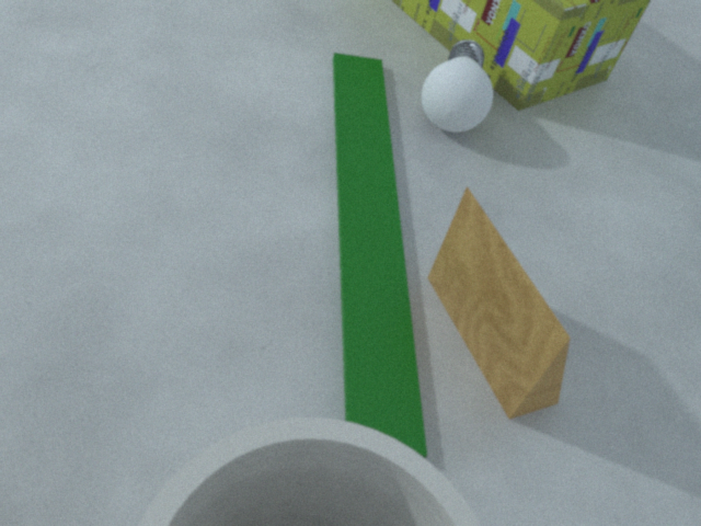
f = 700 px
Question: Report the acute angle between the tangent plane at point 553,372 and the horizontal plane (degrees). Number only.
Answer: 90

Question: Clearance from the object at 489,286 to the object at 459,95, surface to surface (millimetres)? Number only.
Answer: 73

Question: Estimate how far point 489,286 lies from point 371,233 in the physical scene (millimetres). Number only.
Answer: 57

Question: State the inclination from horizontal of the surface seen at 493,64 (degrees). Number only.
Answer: 90

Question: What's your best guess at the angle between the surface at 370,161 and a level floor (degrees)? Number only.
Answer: 0

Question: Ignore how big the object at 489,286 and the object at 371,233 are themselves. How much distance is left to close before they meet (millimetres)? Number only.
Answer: 9

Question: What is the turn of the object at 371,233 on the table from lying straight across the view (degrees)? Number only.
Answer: 88

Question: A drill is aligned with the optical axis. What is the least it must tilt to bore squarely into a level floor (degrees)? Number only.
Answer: 42

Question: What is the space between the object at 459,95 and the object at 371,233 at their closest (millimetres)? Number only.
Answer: 16

